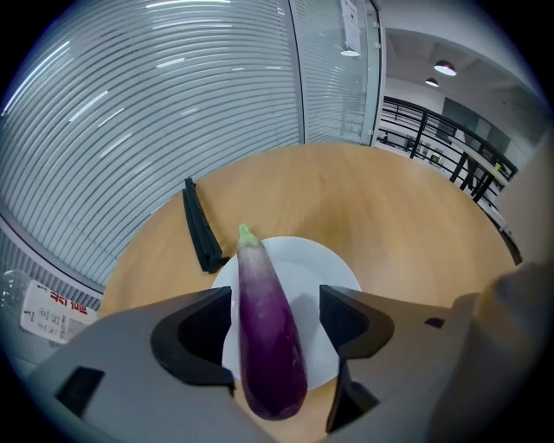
Point to a small white plate, then give the depth in millimetres. x=320, y=268, 135 mm
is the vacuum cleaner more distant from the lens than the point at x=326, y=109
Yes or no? I can't see the vacuum cleaner here.
